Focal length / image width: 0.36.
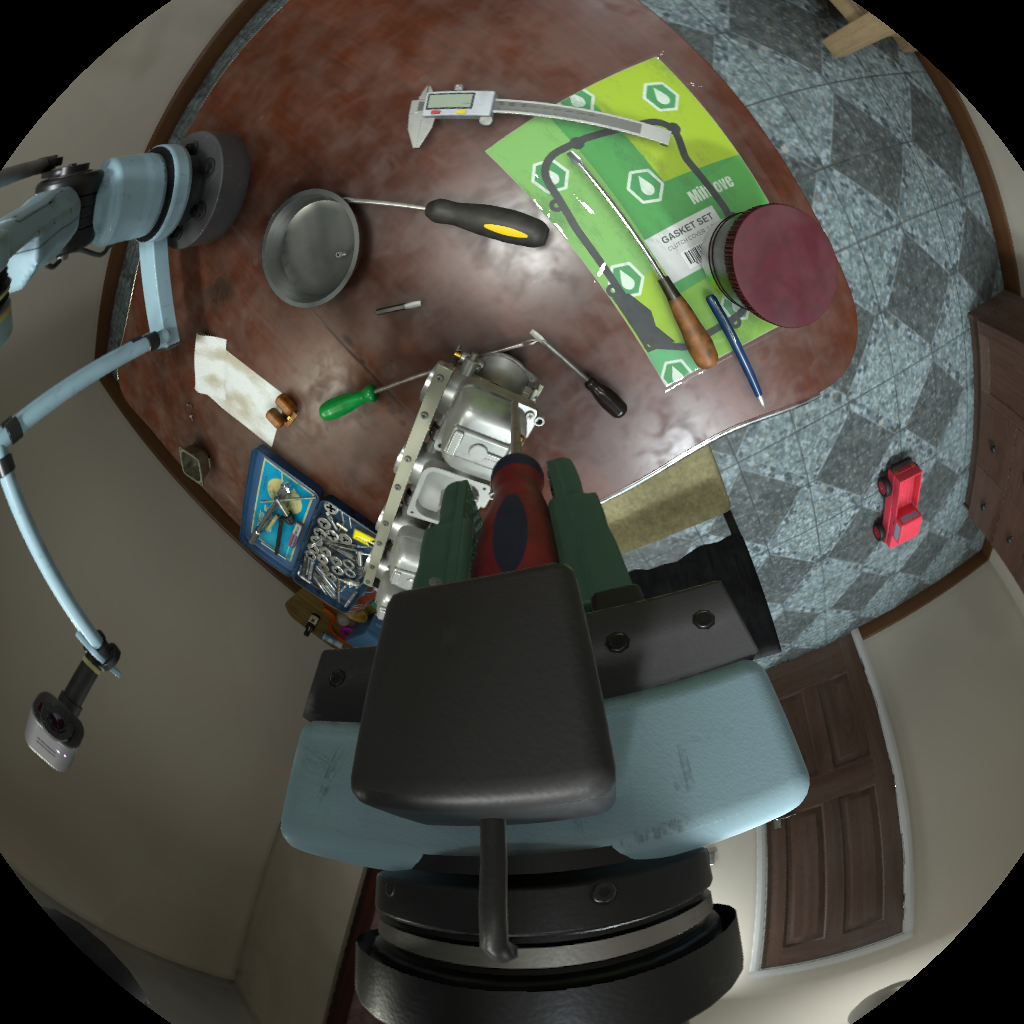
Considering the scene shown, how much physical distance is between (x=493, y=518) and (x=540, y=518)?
0.016 m

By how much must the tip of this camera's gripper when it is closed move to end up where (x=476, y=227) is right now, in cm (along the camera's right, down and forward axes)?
(-3.1, -23.5, 9.1)

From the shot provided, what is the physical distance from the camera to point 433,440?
0.327 meters

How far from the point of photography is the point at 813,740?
1352 millimetres

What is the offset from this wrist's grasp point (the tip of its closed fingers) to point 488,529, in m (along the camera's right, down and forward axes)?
(-0.009, 0.012, -0.037)

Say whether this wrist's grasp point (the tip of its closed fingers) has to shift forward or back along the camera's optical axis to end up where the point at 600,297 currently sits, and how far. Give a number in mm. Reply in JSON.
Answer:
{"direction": "forward", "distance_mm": 138}

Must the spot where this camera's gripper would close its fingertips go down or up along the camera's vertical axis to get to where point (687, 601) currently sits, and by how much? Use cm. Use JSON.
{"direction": "down", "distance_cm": 2.5}

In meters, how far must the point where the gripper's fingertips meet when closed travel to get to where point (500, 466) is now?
0.015

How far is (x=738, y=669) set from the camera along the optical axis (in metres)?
0.052

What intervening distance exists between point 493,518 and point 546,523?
0.71 inches

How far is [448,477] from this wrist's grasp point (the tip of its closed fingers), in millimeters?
181

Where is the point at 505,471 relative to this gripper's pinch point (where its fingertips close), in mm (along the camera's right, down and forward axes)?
(-4, -11, -2)

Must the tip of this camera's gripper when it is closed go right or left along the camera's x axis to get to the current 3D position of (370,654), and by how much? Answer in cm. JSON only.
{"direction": "left", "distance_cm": 3.3}

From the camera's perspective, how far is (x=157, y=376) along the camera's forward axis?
0.407 metres

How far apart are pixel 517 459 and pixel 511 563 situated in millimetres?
69

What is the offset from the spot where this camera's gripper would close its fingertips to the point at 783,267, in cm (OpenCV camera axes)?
(19.3, -16.8, 1.5)

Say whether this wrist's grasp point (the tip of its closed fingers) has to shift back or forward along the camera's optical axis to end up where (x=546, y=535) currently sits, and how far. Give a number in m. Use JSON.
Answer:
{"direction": "back", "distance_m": 0.043}

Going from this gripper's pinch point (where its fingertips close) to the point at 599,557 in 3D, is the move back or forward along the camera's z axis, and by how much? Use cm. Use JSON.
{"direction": "back", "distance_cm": 6.1}

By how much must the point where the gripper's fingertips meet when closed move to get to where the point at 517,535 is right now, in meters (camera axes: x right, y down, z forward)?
(0.001, 0.013, -0.047)

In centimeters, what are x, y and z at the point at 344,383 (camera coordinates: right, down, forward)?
(-19.8, -15.2, 39.0)
